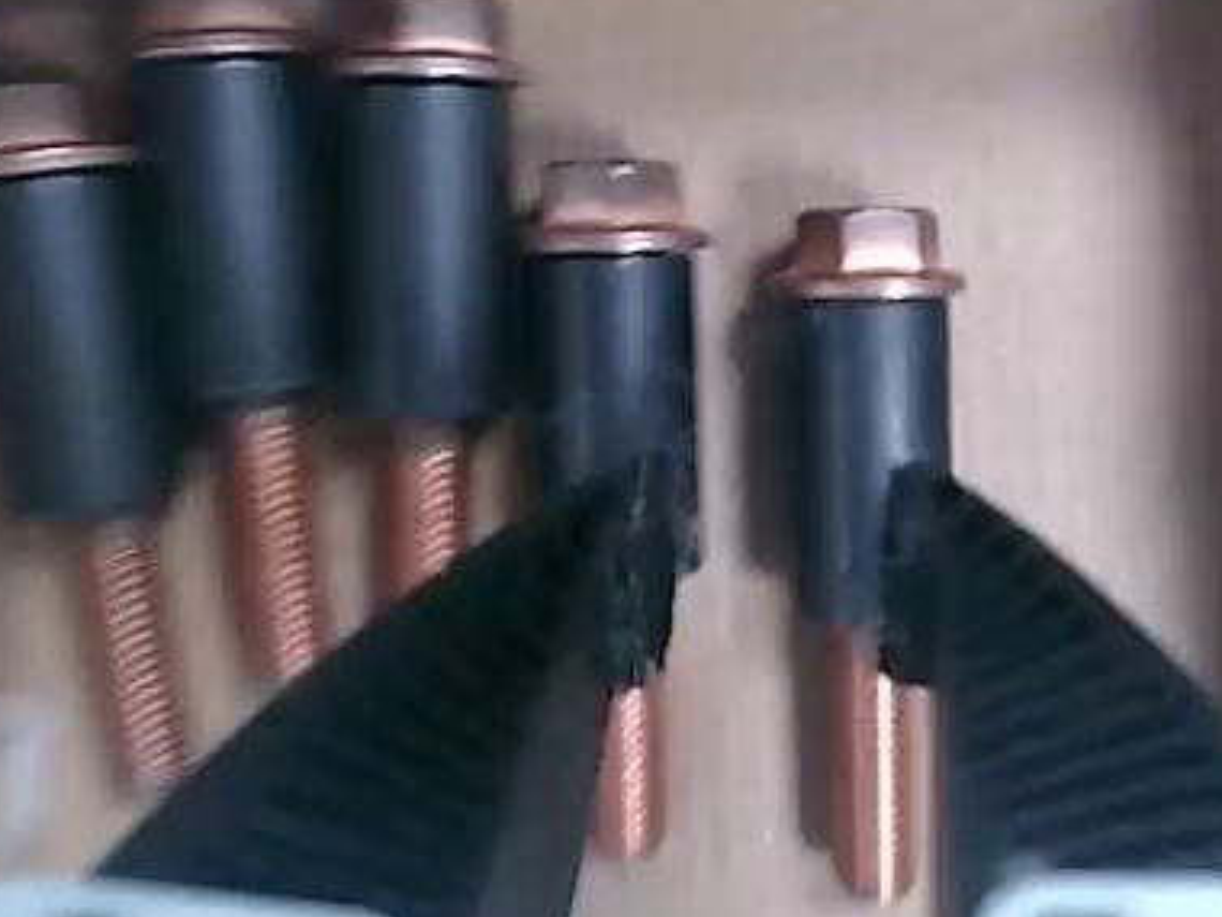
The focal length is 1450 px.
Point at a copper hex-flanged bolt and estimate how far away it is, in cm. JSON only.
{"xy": [866, 281], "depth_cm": 15.4}
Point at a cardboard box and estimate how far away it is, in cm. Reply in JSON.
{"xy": [1210, 30], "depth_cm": 16.8}
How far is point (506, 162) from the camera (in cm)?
15.6
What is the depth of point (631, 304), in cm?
15.1
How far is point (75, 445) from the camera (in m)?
0.145
